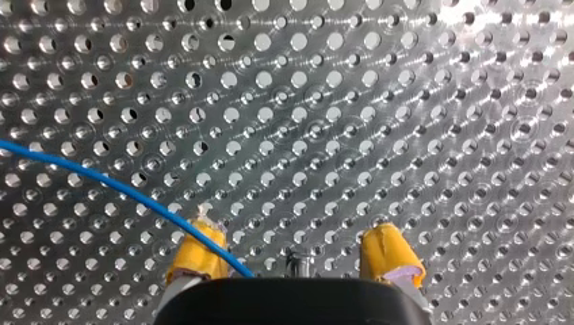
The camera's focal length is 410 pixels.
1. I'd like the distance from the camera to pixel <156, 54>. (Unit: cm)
about 22.9 centimeters
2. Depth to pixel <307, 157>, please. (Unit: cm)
about 24.6 centimeters
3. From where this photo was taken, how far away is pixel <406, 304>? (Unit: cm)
about 8.3 centimeters
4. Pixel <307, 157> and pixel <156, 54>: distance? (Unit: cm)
about 10.4 centimeters
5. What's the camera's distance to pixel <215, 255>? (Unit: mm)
about 118 millimeters
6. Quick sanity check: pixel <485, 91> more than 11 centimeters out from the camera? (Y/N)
Y
